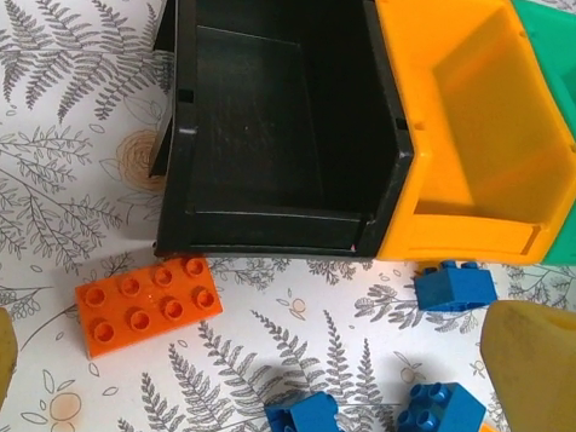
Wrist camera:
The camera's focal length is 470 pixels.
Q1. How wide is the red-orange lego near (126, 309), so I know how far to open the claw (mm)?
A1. 30 mm.

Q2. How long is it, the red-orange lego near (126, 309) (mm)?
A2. 62 mm.

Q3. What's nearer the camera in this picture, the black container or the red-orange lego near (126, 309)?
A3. The red-orange lego.

